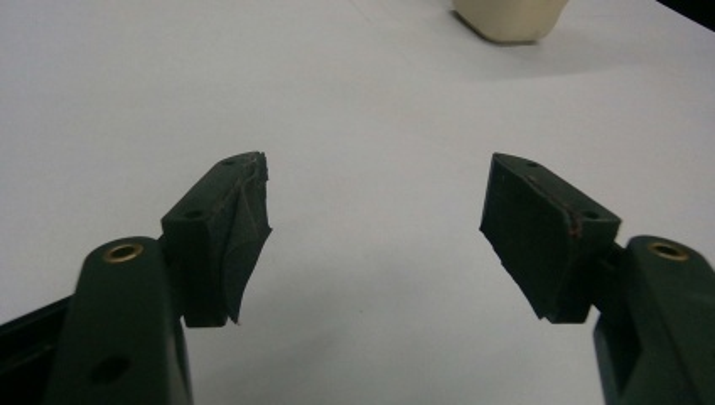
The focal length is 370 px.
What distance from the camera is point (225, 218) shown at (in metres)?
0.082

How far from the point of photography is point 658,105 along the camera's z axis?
318 mm

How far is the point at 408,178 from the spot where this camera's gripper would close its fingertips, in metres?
0.090

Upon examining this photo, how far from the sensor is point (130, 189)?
0.155 meters

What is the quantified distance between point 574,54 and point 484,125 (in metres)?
0.195

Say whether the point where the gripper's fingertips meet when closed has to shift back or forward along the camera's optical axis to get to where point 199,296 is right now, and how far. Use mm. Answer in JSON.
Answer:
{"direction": "back", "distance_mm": 29}

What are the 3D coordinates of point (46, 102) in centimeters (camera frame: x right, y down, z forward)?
(-15.3, -5.0, 17.8)

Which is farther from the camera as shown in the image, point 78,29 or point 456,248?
point 78,29

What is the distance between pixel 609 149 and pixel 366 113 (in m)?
0.175

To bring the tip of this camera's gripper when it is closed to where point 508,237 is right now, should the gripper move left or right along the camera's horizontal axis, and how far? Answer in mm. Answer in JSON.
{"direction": "right", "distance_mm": 35}

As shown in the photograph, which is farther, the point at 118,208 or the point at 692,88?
the point at 692,88

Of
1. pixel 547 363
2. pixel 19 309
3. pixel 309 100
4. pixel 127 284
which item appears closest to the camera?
pixel 127 284

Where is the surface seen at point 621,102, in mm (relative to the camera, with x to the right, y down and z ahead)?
(224, -86, 309)

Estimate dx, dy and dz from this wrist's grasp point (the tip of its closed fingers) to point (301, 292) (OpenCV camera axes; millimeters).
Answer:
(-27, 39, 33)

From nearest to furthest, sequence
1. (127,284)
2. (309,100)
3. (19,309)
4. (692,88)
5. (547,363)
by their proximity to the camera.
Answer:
(127,284)
(19,309)
(547,363)
(309,100)
(692,88)

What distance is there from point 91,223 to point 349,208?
0.105m

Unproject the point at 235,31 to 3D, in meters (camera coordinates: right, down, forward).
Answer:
(-0.086, -0.121, 0.257)

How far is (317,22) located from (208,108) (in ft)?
0.454

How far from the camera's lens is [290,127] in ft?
0.662

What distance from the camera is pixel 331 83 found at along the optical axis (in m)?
0.238

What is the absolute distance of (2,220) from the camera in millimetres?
136

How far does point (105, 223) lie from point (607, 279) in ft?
0.542

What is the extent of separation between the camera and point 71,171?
15.5 centimetres

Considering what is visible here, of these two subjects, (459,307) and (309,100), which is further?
(309,100)

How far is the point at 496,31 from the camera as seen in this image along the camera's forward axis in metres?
0.320

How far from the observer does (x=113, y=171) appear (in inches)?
6.28

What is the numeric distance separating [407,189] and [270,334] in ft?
0.322
